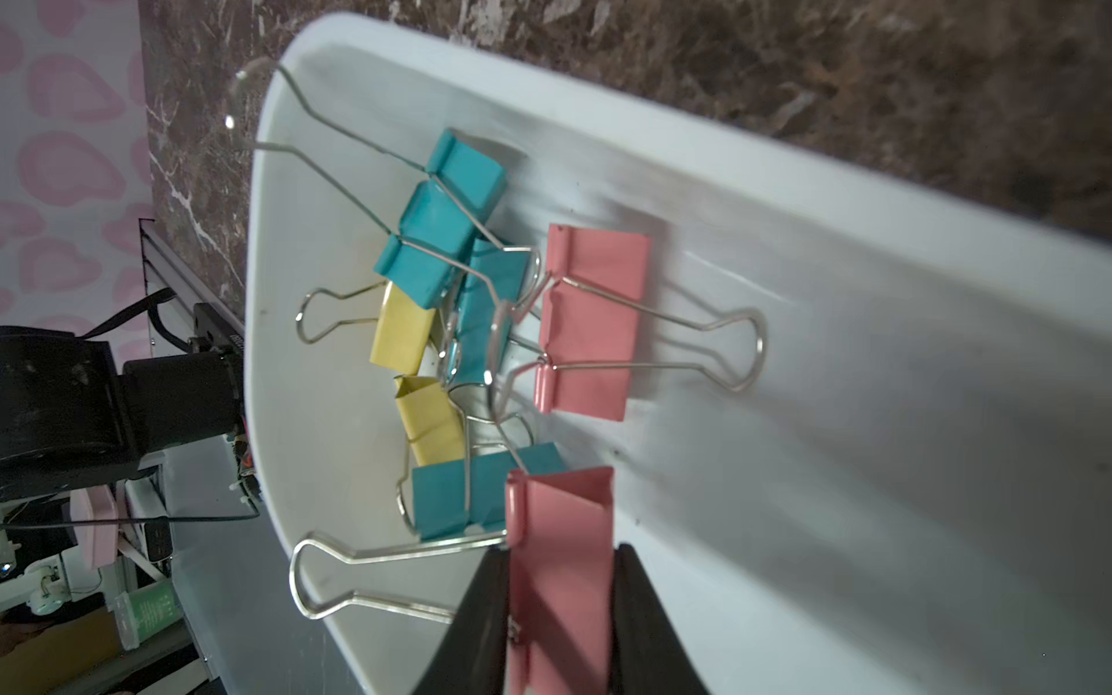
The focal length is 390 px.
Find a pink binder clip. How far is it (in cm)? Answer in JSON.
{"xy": [596, 264], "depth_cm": 10.7}
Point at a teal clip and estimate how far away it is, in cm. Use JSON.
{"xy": [442, 517], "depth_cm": 12.6}
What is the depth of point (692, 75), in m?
0.106
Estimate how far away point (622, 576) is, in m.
0.080
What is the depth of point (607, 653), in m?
0.075
